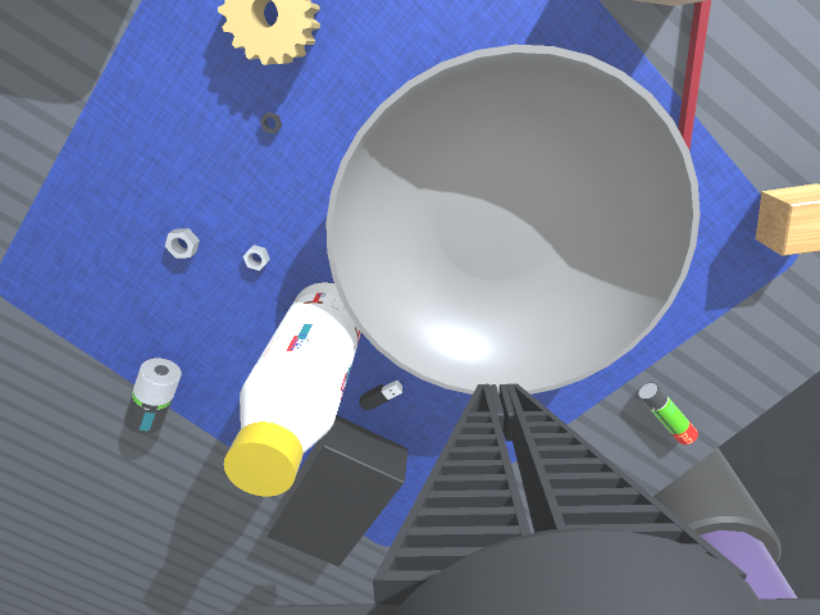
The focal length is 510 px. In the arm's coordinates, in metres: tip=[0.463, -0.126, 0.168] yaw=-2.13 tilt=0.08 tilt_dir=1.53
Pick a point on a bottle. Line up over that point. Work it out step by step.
Bottle: at (292, 392)
Going straight down, the gripper lands at: (476, 246)
Gap right in the picture ≈ -0.086 m
Gap up in the picture ≈ -0.032 m
Picture right, in the arm's axes = (cos(yaw), sin(yaw)) = (cos(-2.13), sin(-2.13)) = (-0.531, -0.848)
Picture up, in the arm's axes = (-sin(yaw), cos(yaw)) = (0.848, -0.531)
Move = gap right × picture right + gap up × picture up = -0.086 × (-0.531, -0.848) + (-0.032) × (0.848, -0.531) = (0.019, 0.090) m
Target = tip + move = (0.463, -0.126) + (0.019, 0.090) = (0.482, -0.036) m
Length of the move = √(0.019² + 0.090²) = 0.092 m
Lined up before moving (within 0.02 m)? 0.092 ≥ 0.02, so no
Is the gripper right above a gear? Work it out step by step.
Gear: at (276, 37)
Going straight down, the gripper lands at: (476, 246)
Gap right in the picture ≈ -0.100 m
Gap up in the picture ≈ 0.112 m
Picture right, in the arm's axes = (cos(yaw), sin(yaw)) = (cos(-2.13), sin(-2.13)) = (-0.531, -0.848)
Picture up, in the arm's axes = (-sin(yaw), cos(yaw)) = (0.848, -0.531)
Move = gap right × picture right + gap up × picture up = -0.100 × (-0.531, -0.848) + 0.112 × (0.848, -0.531) = (0.148, 0.025) m
Target = tip + move = (0.463, -0.126) + (0.148, 0.025) = (0.611, -0.101) m
Length of the move = √(0.148² + 0.025²) = 0.150 m
Lined up (within 0.02 m)? 0.150 ≥ 0.02, so no
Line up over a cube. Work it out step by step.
Cube: at (791, 219)
Going straight down, the gripper lands at: (476, 246)
Gap right in the picture ≈ 0.157 m
Gap up in the picture ≈ 0.023 m
Picture right, in the arm's axes = (cos(yaw), sin(yaw)) = (cos(-2.13), sin(-2.13)) = (-0.531, -0.848)
Picture up, in the arm's axes = (-sin(yaw), cos(yaw)) = (0.848, -0.531)
Move = gap right × picture right + gap up × picture up = 0.157 × (-0.531, -0.848) + 0.023 × (0.848, -0.531) = (-0.064, -0.145) m
Target = tip + move = (0.463, -0.126) + (-0.064, -0.145) = (0.399, -0.271) m
Length of the move = √((-0.064)² + (-0.145)²) = 0.158 m
Lined up before moving (within 0.02 m)? 0.158 ≥ 0.02, so no
